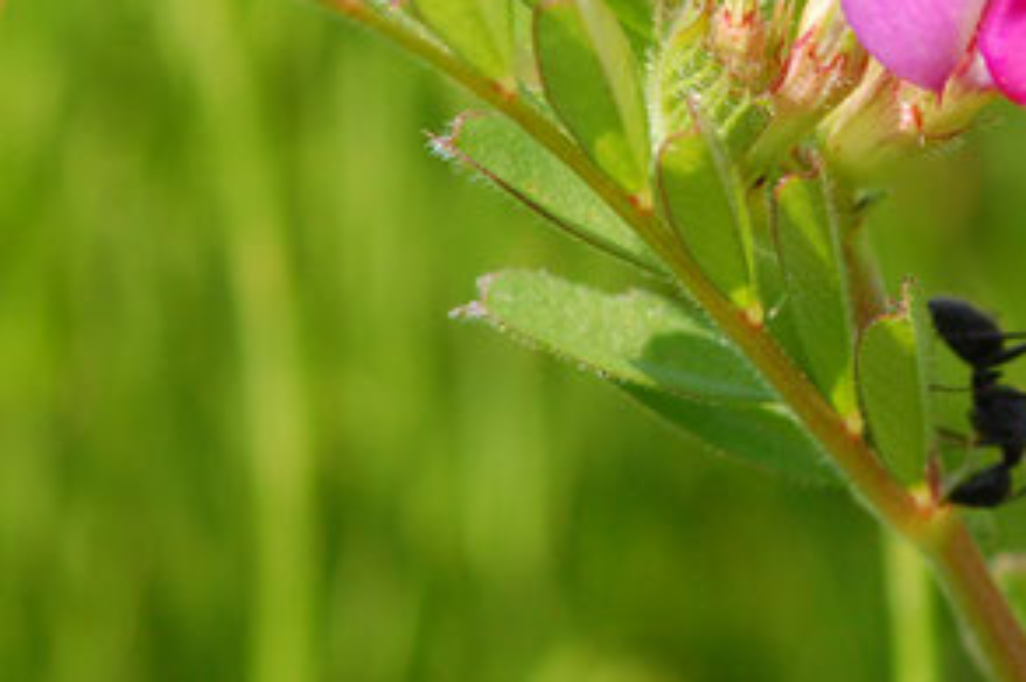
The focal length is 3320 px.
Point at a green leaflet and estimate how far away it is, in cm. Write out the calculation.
Position in the image: (618, 337)
Edges: (477, 288), (768, 393)
Size in the image = sqrt((768 - 477)^2 + (393 - 288)^2) = 309 px
Real size: about 1.3 cm
Distance = focal length * real size / size in the image = 3320 * 1.3 / 309 = 14.0 cm
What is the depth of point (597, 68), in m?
0.129
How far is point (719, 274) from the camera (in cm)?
13.2
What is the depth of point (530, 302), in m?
0.138
